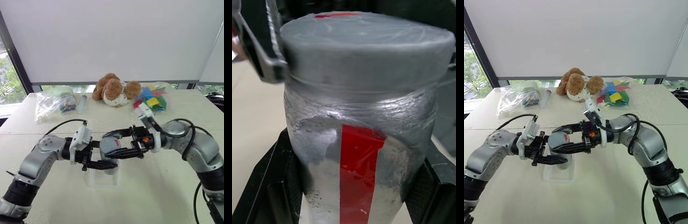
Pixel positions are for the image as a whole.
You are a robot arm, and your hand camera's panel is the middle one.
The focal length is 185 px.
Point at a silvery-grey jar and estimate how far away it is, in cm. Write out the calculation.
Location: (359, 177)
Edge pixels: (286, 117), (435, 117)
Size in the image = 435 − 286 = 149 px
Actual size ≈ 4.8 cm
Distance = focal length × actual size / size in the image = 185 × 4.8 / 149 = 6.0 cm
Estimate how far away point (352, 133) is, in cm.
5.3
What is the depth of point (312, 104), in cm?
5.3
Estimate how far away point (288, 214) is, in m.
0.065
